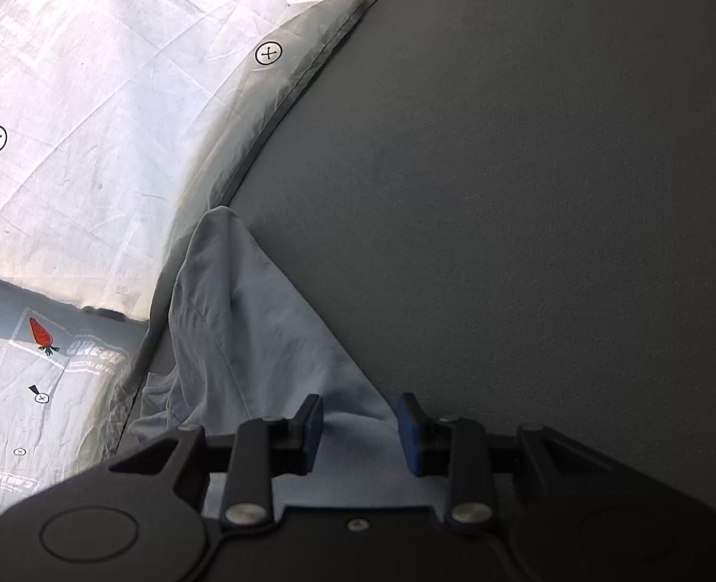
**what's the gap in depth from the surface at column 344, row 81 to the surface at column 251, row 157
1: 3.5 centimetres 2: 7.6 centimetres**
2

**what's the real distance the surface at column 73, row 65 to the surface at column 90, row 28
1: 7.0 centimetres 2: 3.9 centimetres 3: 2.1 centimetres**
2

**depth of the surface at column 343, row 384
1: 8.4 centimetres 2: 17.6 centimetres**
2

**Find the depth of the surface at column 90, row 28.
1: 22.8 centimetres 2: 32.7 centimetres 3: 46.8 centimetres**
1

